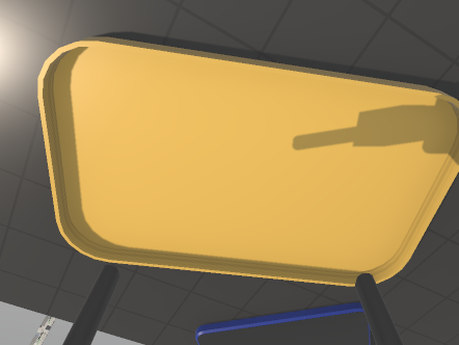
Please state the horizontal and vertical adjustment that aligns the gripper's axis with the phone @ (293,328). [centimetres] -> right 4.4 cm / down 15.5 cm
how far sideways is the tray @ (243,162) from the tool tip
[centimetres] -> right 0.2 cm
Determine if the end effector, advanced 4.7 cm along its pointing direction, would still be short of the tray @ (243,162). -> yes
